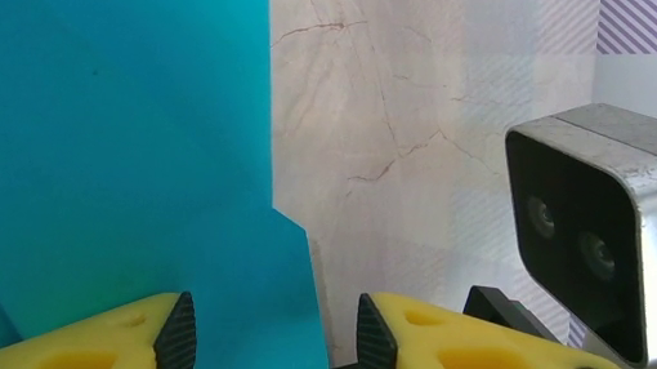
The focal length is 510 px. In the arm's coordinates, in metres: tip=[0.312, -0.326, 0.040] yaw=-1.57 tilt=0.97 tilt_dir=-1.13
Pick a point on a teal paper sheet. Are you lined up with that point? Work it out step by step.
Teal paper sheet: at (67, 71)
Going straight down, the gripper lands at: (225, 302)
Gap right in the picture: about -0.031 m
Gap up in the picture: about 0.045 m
Picture right, in the arm's axes = (cos(yaw), sin(yaw)) = (cos(-1.57), sin(-1.57)) = (0.001, -1.000)
Picture up, in the arm's axes = (-sin(yaw), cos(yaw)) = (1.000, 0.001)
Move = gap right * picture right + gap up * picture up = -0.031 * (0.001, -1.000) + 0.045 * (1.000, 0.001) = (0.045, 0.031) m
Goal = tip + move = (0.312, -0.326) + (0.045, 0.031) = (0.357, -0.295) m
Length of the move = sqrt(0.045^2 + 0.031^2) = 0.055 m
Lined up (within 0.02 m)? 0.055 >= 0.02, so no
